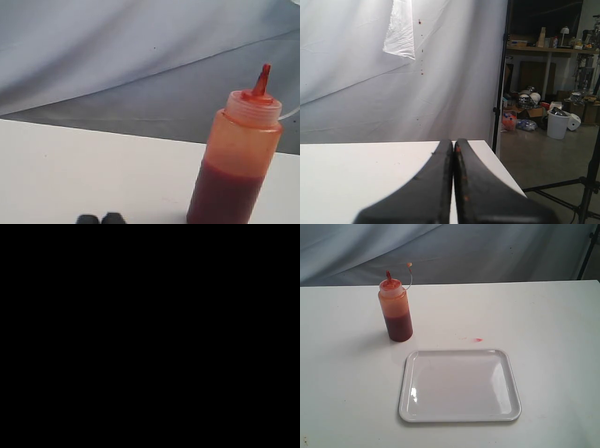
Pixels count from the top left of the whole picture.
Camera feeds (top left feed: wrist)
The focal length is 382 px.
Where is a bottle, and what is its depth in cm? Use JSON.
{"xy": [234, 169], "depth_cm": 40.4}
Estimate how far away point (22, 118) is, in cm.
116.5
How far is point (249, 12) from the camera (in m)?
1.150
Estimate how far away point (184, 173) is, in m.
0.601
